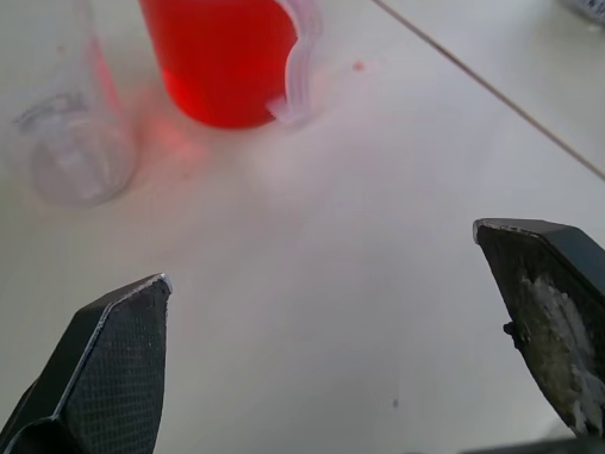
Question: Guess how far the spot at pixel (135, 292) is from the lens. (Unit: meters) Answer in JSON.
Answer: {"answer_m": 0.085}

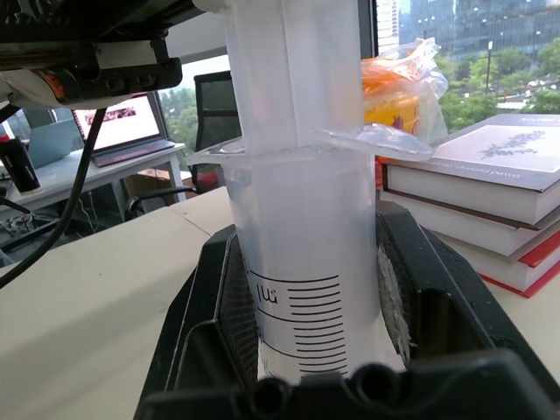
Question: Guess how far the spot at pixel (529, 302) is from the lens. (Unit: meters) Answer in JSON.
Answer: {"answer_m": 0.317}

